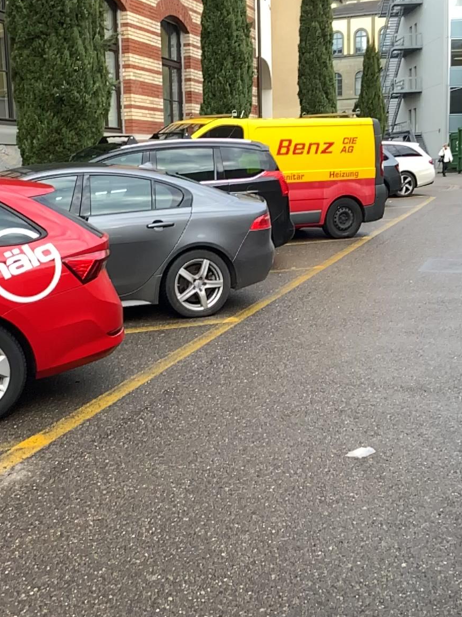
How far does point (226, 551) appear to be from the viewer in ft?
10.9

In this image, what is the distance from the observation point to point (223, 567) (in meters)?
3.18

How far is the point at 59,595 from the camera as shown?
9.78 feet

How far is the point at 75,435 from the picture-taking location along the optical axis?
15.0 ft

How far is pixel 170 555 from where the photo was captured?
3273 millimetres

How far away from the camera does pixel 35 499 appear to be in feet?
12.4

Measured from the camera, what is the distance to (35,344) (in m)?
4.85

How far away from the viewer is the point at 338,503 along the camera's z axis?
3.73 metres

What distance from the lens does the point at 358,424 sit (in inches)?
184
